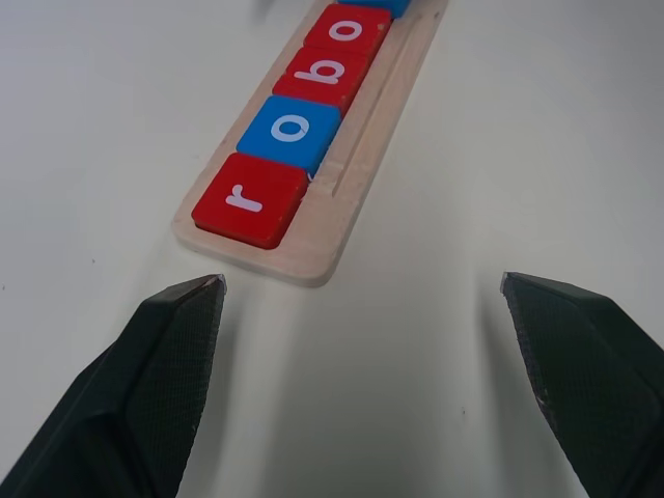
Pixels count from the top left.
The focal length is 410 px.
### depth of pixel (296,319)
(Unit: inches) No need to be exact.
5in.

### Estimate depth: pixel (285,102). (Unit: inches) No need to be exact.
6in.

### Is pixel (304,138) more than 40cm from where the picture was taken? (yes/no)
No.

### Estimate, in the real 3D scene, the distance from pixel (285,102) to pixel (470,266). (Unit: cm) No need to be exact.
9cm.

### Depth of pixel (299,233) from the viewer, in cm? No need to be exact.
14cm.

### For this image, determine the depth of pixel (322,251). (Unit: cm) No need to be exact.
13cm.

